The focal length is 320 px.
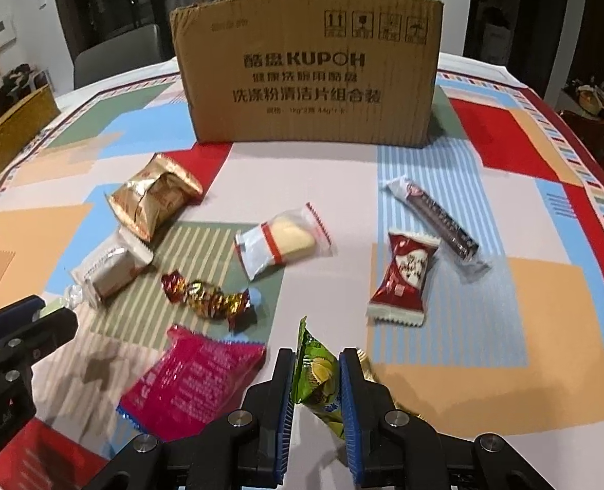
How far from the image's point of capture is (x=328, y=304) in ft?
0.611

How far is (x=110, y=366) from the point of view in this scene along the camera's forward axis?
166 mm

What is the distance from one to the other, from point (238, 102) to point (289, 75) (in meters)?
0.056

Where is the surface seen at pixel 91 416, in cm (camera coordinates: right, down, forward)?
(-13.2, 10.1, 14.2)

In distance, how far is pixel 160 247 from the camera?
229mm

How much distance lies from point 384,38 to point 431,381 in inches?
9.71

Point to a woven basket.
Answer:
(12, 135)

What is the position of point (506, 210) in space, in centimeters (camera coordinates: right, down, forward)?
(17.3, -3.3, 22.9)

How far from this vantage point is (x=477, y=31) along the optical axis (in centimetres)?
234.4

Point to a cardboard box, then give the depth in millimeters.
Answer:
(310, 73), 244 millimeters

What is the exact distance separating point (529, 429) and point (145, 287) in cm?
26.3

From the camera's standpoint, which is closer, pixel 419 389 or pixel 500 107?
pixel 419 389

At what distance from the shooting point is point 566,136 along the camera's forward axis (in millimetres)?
327

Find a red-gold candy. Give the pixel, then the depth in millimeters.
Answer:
[209,302], 176 millimeters

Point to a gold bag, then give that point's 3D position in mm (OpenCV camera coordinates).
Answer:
(156, 196), at (-113, -39, 227)

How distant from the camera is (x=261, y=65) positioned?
243 millimetres

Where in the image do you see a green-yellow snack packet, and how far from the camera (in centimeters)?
(315,374), 9.8 centimeters

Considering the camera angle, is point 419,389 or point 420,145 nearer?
point 419,389

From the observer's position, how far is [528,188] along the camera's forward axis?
0.248 meters

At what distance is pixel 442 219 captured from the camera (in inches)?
7.98

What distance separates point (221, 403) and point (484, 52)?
145.77 inches

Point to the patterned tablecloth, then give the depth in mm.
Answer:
[559,320], 160 mm
